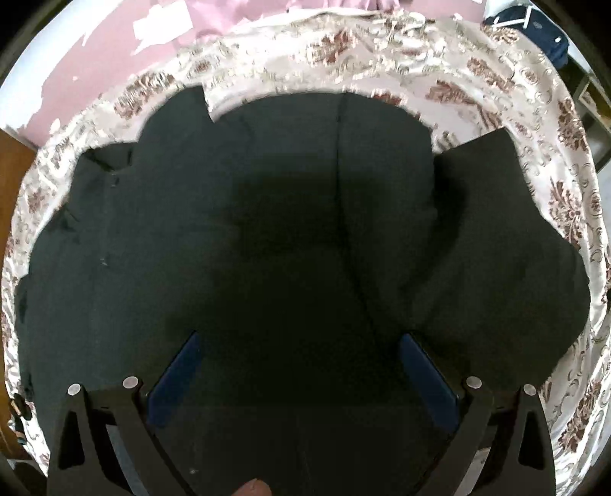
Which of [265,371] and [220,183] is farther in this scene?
[220,183]

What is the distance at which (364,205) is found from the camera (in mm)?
127

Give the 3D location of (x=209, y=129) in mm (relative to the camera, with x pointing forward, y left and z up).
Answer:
(157, 75, 110)

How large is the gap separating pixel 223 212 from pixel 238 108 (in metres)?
0.088

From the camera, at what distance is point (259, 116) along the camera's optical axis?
0.145m

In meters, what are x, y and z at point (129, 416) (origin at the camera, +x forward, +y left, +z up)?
(0.047, 0.054, -0.047)

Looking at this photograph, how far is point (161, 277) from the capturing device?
0.155 metres

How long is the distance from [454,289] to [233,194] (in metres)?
0.144

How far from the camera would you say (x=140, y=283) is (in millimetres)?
159

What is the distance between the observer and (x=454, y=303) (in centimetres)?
10.1

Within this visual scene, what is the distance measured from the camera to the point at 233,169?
0.147 metres

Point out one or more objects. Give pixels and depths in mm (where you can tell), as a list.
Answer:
- large black garment (275, 248): 138 mm
- pink wall (114, 64)
- dark blue bag (535, 27)

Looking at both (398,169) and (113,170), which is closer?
(398,169)

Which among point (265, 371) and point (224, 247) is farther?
point (224, 247)

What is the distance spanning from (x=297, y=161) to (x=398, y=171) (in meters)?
0.063

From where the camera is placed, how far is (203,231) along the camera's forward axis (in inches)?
5.97

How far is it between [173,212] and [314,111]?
12.8 cm

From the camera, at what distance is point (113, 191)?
0.184m
